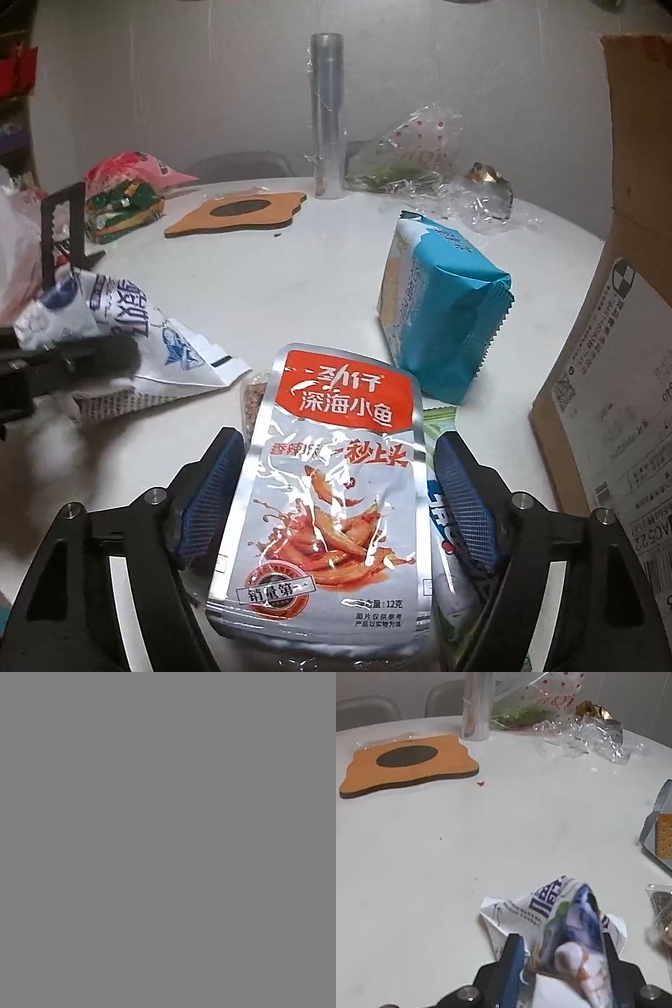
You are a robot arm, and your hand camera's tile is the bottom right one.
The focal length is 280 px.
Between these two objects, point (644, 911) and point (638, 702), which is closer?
point (644, 911)

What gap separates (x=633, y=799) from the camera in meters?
0.336

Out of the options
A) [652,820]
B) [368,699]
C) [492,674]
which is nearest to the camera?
[652,820]

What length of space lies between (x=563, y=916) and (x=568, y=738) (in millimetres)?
463

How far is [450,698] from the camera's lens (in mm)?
873

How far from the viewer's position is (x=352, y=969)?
0.137 m

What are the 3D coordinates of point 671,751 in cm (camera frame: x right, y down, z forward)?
(44.9, -26.3, 63.8)

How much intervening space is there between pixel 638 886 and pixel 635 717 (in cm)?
136.2

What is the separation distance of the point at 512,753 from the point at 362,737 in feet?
1.132

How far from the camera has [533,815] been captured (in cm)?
28.0

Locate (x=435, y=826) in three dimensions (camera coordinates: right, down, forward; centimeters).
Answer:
(-6.5, -1.3, 25.6)

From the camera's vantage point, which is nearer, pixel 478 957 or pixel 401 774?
pixel 478 957

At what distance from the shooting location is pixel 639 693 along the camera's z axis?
1147mm

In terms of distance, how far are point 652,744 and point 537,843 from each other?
2.031 feet

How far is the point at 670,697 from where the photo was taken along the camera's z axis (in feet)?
3.877

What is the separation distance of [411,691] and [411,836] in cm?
94.0

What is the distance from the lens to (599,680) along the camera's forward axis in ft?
3.526

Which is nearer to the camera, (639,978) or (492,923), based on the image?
(639,978)

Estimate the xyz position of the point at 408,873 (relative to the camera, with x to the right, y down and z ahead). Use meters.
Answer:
(-0.075, 0.024, 0.205)

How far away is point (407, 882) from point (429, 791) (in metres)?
0.145

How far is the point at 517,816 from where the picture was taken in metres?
0.278

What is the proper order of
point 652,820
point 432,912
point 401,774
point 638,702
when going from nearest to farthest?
point 432,912 < point 652,820 < point 401,774 < point 638,702

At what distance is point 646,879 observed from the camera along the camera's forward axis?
8.34 inches
